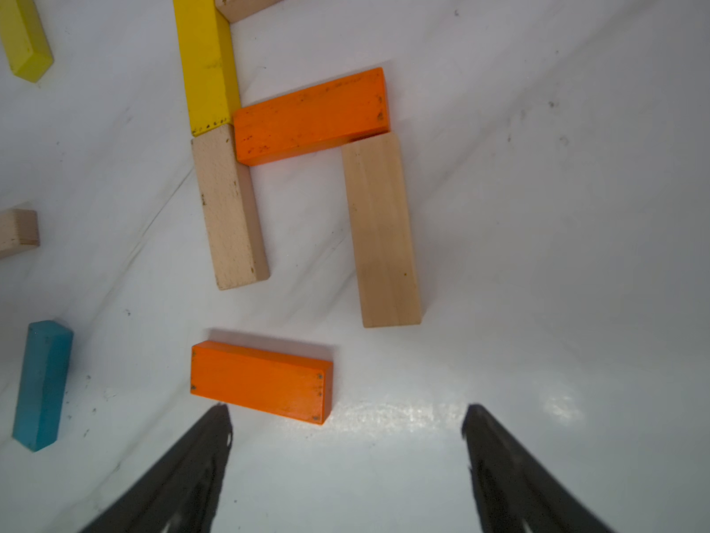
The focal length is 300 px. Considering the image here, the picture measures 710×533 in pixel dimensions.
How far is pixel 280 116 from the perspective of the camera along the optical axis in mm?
162

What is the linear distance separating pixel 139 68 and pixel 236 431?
244mm

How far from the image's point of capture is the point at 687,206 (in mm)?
133

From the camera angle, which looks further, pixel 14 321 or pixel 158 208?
pixel 14 321

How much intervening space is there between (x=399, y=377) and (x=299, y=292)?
0.237 feet

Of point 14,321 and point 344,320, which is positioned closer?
point 344,320

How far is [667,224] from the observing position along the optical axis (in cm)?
13.5

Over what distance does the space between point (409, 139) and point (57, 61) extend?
291mm

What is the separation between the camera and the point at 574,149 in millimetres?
142

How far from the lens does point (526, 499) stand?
7.2 cm

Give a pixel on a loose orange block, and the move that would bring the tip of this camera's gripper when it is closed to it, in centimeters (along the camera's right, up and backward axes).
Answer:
(259,380), offset (-5.1, -1.3, -7.2)

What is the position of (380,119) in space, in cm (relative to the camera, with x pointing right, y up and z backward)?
(1.3, 6.9, -14.9)

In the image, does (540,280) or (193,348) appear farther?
(193,348)

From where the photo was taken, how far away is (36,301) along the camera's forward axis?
23.6cm

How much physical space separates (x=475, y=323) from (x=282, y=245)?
0.115m

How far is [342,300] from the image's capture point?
0.172 m

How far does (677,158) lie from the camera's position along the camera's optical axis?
0.133 metres

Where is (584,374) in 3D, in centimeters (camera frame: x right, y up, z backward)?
(10.7, -4.7, -14.5)
